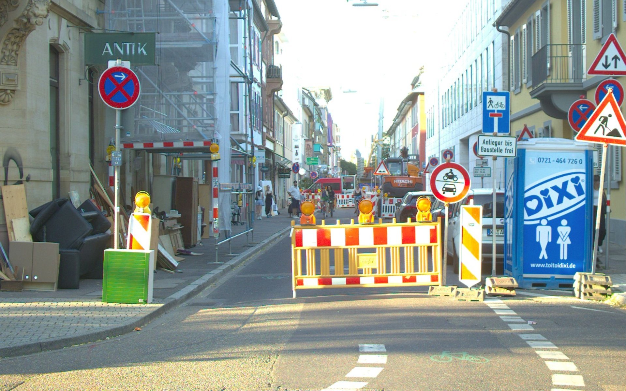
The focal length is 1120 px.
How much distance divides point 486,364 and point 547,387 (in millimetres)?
1195

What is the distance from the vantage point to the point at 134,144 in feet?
72.9

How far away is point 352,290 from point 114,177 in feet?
26.9

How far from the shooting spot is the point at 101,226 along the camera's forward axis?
17.4 m

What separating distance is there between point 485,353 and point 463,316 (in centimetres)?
310

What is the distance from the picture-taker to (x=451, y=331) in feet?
39.4

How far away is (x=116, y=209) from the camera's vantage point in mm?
21575

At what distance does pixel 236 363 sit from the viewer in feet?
31.9

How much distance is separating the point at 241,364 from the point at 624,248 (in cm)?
1714

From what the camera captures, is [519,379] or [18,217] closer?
[519,379]

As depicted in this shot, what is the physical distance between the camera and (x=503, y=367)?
9556 millimetres

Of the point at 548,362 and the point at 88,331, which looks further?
the point at 88,331

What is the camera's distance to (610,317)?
44.7ft

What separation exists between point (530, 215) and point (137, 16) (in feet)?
31.3

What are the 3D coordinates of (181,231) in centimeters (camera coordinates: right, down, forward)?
(-288, 89, 2487)

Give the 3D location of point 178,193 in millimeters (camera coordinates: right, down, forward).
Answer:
(-3291, 49, 27680)

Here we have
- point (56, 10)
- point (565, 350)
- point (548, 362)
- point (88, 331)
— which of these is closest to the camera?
point (548, 362)

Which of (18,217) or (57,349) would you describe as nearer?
(57,349)

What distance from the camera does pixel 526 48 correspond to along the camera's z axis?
1646 inches

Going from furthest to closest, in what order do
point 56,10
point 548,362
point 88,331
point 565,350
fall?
point 56,10, point 88,331, point 565,350, point 548,362

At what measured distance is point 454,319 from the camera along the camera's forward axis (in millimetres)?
13115

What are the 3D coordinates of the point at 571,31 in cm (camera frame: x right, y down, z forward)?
(761, -466, 3260)

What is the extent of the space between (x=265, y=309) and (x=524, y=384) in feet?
21.1
